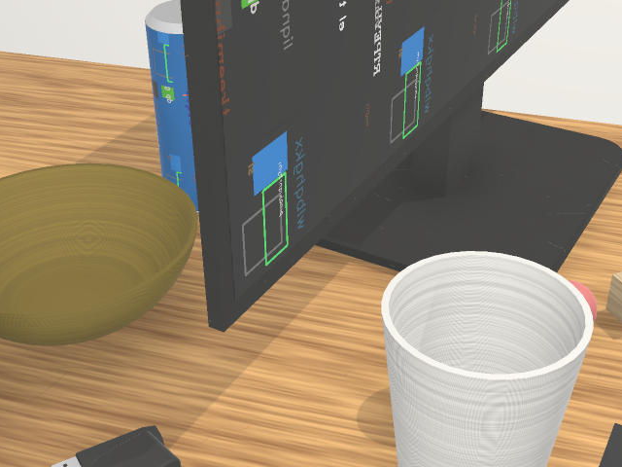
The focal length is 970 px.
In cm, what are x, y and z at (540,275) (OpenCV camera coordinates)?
(9.7, 1.8, 40.8)

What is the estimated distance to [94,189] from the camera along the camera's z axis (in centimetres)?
60.9

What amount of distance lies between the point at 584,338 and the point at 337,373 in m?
0.18

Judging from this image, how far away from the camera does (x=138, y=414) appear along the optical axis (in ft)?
1.62

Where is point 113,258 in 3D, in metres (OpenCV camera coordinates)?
(-0.122, 0.015, 0.601)

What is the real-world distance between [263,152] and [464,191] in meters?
0.28

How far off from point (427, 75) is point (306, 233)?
0.14 meters

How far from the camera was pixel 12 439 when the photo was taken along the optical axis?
0.48 m

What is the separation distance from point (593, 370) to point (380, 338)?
0.379 feet

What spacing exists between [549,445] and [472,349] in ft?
0.20

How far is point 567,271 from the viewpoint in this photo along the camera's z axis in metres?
0.59

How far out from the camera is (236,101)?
373 mm

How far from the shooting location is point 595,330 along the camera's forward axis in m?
0.55

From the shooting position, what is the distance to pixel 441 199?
0.65m

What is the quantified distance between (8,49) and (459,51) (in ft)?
2.32

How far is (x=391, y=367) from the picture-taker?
38.7 centimetres

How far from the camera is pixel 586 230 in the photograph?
2.076 ft

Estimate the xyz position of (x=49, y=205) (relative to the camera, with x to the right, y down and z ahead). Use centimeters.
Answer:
(-16.3, -1.7, 60.7)
